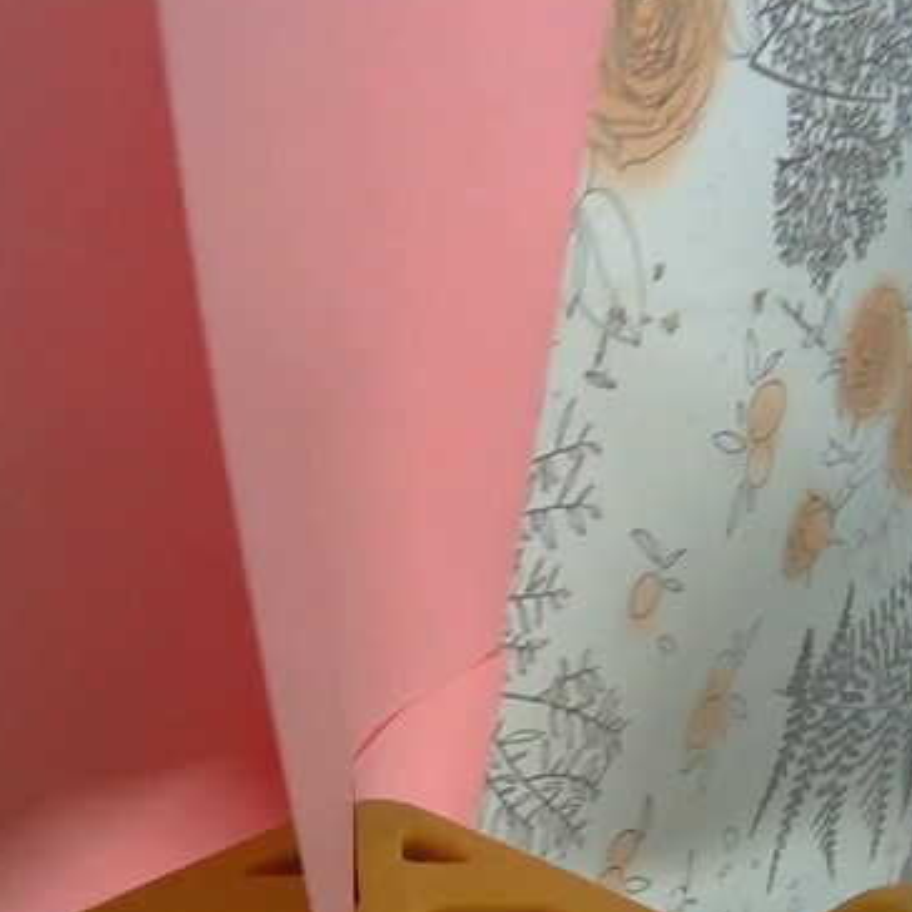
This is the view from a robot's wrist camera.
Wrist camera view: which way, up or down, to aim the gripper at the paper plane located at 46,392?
up
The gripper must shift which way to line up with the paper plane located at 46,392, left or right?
left
